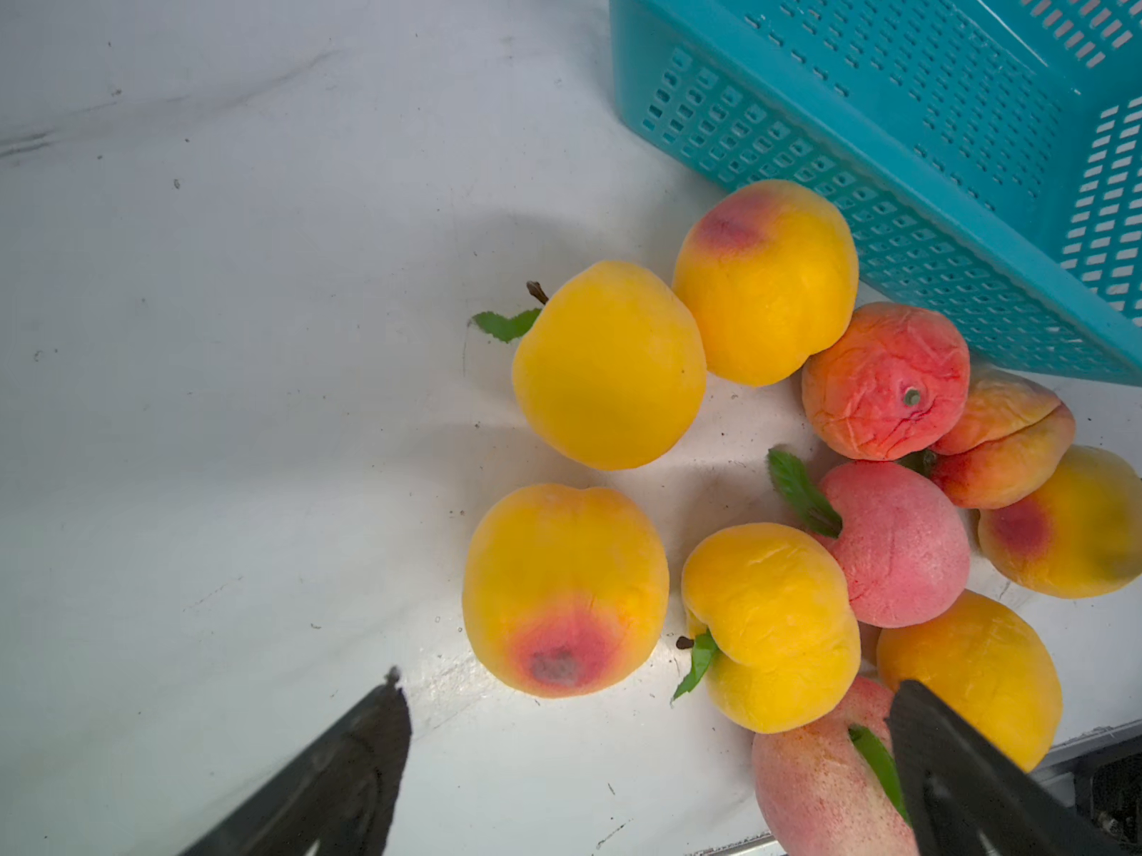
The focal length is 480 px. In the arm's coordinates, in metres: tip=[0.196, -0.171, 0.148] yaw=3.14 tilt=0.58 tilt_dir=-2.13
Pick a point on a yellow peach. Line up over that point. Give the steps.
Yellow peach: pixel (564, 583)
Where the gripper would land: (569, 600)
Error right in the image: about -0.001 m
Error up in the image: about 0.005 m
Image right, in the arm's axes = (cos(yaw), sin(yaw)) = (cos(3.14), sin(3.14)) = (-1.000, 0.002)
Image up, in the arm's axes = (-sin(yaw), cos(yaw)) = (-0.002, -1.000)
Move = error right * image right + error up * image up = -0.001 * (-1.000, 0.002) + 0.005 * (-0.002, -1.000) = (0.001, -0.005) m
Target = tip + move = (0.196, -0.171) + (0.001, -0.005) = (0.197, -0.176) m
Distance to move = sqrt(0.001^2 + (-0.005)^2) = 0.005 m
Already lined up (within 0.02 m)? 0.005 < 0.02, so yes
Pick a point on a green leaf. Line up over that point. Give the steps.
Green leaf: pixel (811, 506)
Where the gripper would land: (569, 600)
Error right in the image: about 0.131 m
Error up in the image: about 0.015 m
Image right, in the arm's axes = (cos(yaw), sin(yaw)) = (cos(3.14), sin(3.14)) = (-1.000, 0.002)
Image up, in the arm's axes = (-sin(yaw), cos(yaw)) = (-0.002, -1.000)
Move = error right * image right + error up * image up = 0.131 * (-1.000, 0.002) + 0.015 * (-0.002, -1.000) = (-0.131, -0.015) m
Target = tip + move = (0.196, -0.171) + (-0.131, -0.015) = (0.065, -0.186) m
Distance to move = sqrt((-0.131)^2 + (-0.015)^2) = 0.132 m
Already lined up (within 0.02 m)? 0.132 >= 0.02, so no
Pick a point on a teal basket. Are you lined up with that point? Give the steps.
Teal basket: pixel (1050, 162)
Where the gripper would land: (569, 600)
Error right in the image: about 0.327 m
Error up in the image: about 0.214 m
Image right, in the arm's axes = (cos(yaw), sin(yaw)) = (cos(3.14), sin(3.14)) = (-1.000, 0.002)
Image up, in the arm's axes = (-sin(yaw), cos(yaw)) = (-0.002, -1.000)
Move = error right * image right + error up * image up = 0.327 * (-1.000, 0.002) + 0.214 * (-0.002, -1.000) = (-0.327, -0.213) m
Target = tip + move = (0.196, -0.171) + (-0.327, -0.213) = (-0.131, -0.384) m
Distance to move = sqrt((-0.327)^2 + (-0.213)^2) = 0.390 m
Lined up (within 0.02 m)? 0.390 >= 0.02, so no
